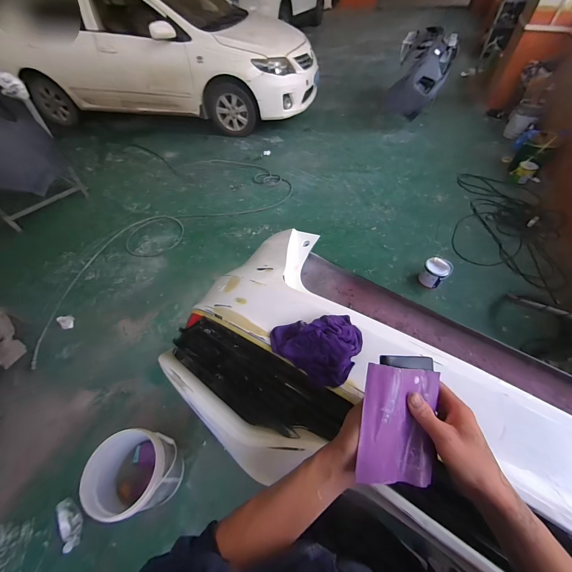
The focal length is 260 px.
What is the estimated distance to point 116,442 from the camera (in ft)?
3.58

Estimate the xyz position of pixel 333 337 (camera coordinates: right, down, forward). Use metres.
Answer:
(0.088, 0.095, 0.489)

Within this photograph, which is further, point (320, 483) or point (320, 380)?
point (320, 380)

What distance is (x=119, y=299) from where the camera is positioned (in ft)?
6.17

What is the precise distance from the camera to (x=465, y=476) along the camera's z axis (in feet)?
0.95

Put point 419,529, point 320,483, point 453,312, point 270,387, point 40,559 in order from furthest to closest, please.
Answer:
point 453,312 > point 40,559 > point 270,387 > point 419,529 > point 320,483

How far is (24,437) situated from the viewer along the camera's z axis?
4.602ft

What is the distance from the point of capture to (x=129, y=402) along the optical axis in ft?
4.93

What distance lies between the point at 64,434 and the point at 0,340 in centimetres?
61.1

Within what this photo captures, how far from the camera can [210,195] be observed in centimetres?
258.9

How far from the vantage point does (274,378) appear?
522 mm

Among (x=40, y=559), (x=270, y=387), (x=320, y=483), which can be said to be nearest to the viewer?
(x=320, y=483)

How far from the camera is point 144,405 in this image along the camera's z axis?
4.915ft

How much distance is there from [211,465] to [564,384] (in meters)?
1.36

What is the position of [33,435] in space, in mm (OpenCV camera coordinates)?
(-1361, 807, 1409)

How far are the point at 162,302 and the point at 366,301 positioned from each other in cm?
152.8

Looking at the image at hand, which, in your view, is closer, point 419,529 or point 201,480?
point 419,529

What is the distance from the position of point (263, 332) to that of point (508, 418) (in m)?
0.46

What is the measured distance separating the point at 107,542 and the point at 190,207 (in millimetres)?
2312

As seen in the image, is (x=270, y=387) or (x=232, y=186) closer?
(x=270, y=387)

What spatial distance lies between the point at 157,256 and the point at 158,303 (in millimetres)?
476

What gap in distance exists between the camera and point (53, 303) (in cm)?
185.9

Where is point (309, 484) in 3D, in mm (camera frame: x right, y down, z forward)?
(30, 254, 333)
